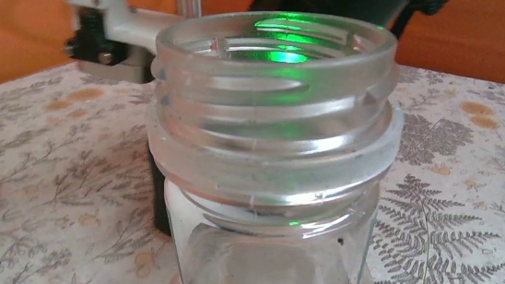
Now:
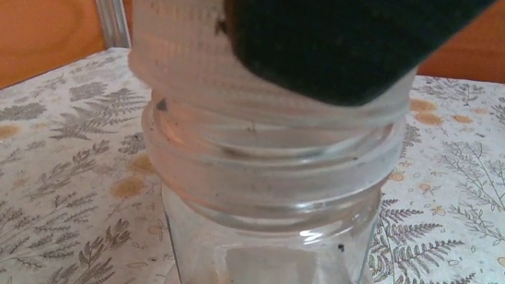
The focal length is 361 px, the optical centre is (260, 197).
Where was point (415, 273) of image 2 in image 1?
[448, 255]
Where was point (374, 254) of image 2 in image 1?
[412, 234]
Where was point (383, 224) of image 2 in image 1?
[424, 210]
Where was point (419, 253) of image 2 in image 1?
[455, 239]
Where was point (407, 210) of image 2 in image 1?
[449, 201]
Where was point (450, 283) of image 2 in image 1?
[480, 268]
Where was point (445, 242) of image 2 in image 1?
[482, 233]
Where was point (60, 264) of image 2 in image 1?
[137, 205]
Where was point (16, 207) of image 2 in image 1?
[101, 156]
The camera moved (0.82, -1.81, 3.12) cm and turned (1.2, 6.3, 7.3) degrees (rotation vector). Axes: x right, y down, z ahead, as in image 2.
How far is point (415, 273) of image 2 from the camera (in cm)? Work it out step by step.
In image 1: (448, 255)
Lens distortion: small
Corrected for the turn = (448, 255) rotated by (-1.2, -6.3, -7.3) degrees = (407, 239)
Parallax in y = 239 - 273 = -34 px
Pixels from centre = 239 - 197 = 42 px
Depth = (focal length × move down - pixels from centre × move ahead) / parallax = (361 × (-1.81) - 42 × 3.12) / (-34) = (-653.41 - 131.04) / (-34) = -784.45 / (-34) = 23.1 cm
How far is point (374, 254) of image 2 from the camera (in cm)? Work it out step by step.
In image 1: (412, 234)
Lens distortion: small
Corrected for the turn = (412, 234) rotated by (-1.2, -6.3, -7.3) degrees = (371, 224)
Parallax in y = 224 - 254 = -30 px
Pixels from centre = 224 - 197 = 27 px
Depth = (focal length × move down - pixels from centre × move ahead) / parallax = (361 × (-1.81) - 27 × 3.12) / (-30) = (-653.41 - 84.24) / (-30) = -737.65 / (-30) = 24.6 cm
